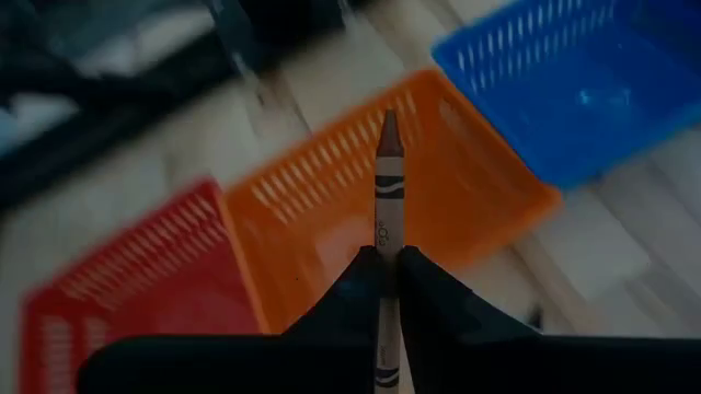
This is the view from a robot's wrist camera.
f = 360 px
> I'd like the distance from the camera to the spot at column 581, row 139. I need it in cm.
22.2 centimetres.
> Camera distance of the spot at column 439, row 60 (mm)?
217 millimetres.
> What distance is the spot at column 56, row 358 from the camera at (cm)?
22.9 centimetres.
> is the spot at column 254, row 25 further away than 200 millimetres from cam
Yes.
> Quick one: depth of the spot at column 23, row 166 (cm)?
37.5 centimetres.
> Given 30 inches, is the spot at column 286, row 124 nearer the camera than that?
Yes.
